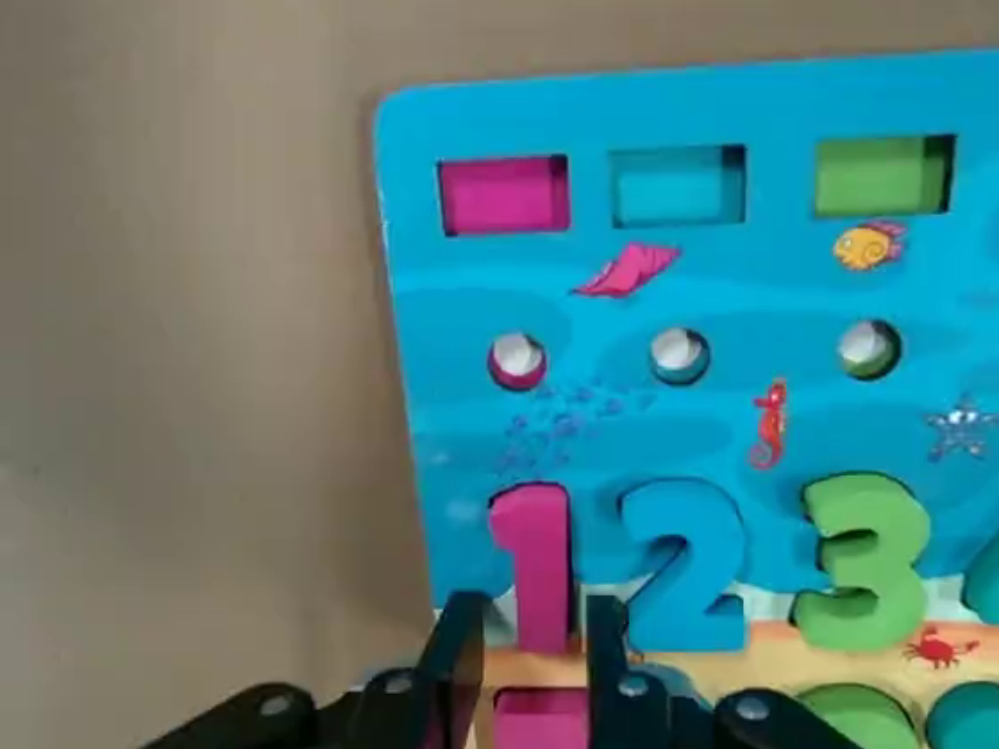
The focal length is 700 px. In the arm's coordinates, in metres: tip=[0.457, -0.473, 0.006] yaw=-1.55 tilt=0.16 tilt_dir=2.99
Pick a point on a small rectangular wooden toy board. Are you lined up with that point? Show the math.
Small rectangular wooden toy board: pixel (751, 415)
Where the gripper would land: (538, 629)
Error right in the picture ≈ 0.044 m
Error up in the picture ≈ 0.050 m
Picture right, in the arm's axes = (cos(yaw), sin(yaw)) = (cos(-1.55), sin(-1.55)) = (0.021, -1.000)
Picture up, in the arm's axes = (-sin(yaw), cos(yaw)) = (1.000, 0.021)
Move = error right * picture right + error up * picture up = 0.044 * (0.021, -1.000) + 0.050 * (1.000, 0.021) = (0.051, -0.043) m
Target = tip + move = (0.457, -0.473) + (0.051, -0.043) = (0.508, -0.516) m
Length of the move = sqrt(0.051^2 + (-0.043)^2) = 0.067 m
Lined up (within 0.02 m)? 0.067 >= 0.02, so no
